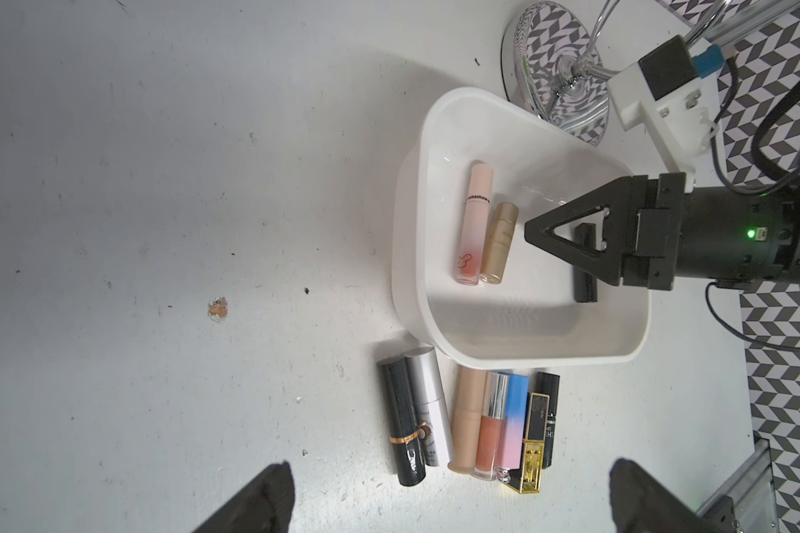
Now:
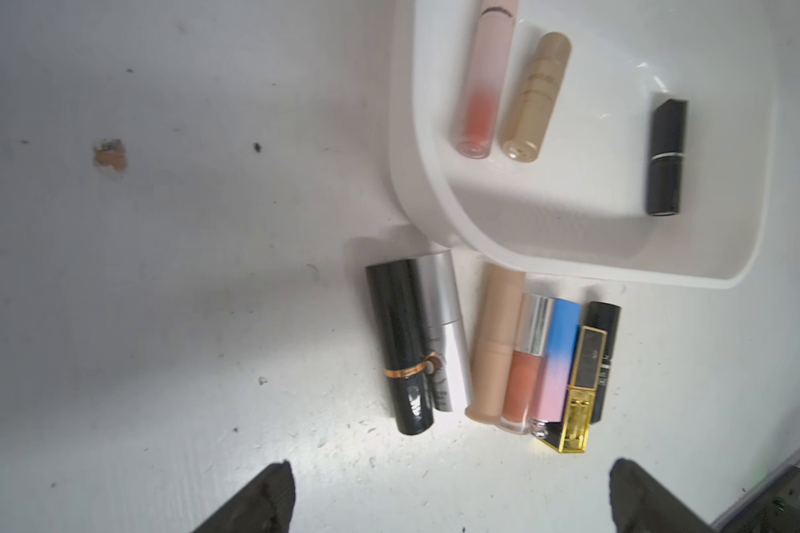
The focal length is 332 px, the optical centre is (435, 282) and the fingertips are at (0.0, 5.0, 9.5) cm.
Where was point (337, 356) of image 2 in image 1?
[355, 430]
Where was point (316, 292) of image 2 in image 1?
[342, 385]
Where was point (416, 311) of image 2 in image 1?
[412, 394]
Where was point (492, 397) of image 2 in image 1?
[467, 452]
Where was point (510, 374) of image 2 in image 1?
[480, 434]
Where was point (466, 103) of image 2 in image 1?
[460, 259]
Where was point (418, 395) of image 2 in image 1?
[414, 455]
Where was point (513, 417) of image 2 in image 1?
[483, 467]
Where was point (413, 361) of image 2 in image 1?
[411, 430]
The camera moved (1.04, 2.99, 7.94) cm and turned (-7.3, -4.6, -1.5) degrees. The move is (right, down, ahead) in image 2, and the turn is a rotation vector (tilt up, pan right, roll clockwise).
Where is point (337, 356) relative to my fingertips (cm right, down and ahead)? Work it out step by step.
Match in image 1: (355, 430)
Lens distortion: small
Corrected for the turn = (355, 430) rotated by (7.3, 4.6, 1.5) degrees = (383, 378)
Parallax in x = 383 − 337 = 46 px
Pixels from centre = 383 − 435 = -52 px
Depth = (focal length × move right − pixels from centre × move ahead) / parallax = (332 × 1.04 − (-52) × 7.94) / 46 = (345.28 − (-412.88)) / 46 = 758.16 / 46 = 16.5 cm
Right of the camera ≈ -4.9 cm
Down from the camera ≈ 3.5 cm
Offset = (right, down, depth) − fingertips = (-4.9, 3.5, 16.5) − (0.0, 5.0, 9.5) = (-4.9, -1.5, 7.0) cm
Between the fingers? no
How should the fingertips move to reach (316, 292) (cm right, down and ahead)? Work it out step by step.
Match in image 1: (342, 385)
Lens distortion: small
Corrected for the turn = (342, 385) rotated by (7.3, 4.6, 1.5) degrees = (371, 337)
Parallax in x = 371 − 316 = 55 px
Pixels from centre = 371 − 435 = -64 px
Depth = (focal length × move right − pixels from centre × move ahead) / parallax = (332 × 1.04 − (-64) × 7.94) / 55 = (345.28 − (-508.16)) / 55 = 853.44 / 55 = 15.5 cm
Right of the camera = (x − centre x) × depth / focal length = (316 − 435) × 15.5 / 332 = -5.6 cm
Down from the camera = (y − centre y) × depth / focal length = (292 − 282) × 15.5 / 332 = 0.5 cm
Offset = (right, down, depth) − fingertips = (-5.6, 0.5, 15.5) − (0.0, 5.0, 9.5) = (-5.6, -4.5, 6.0) cm
Between the fingers? no
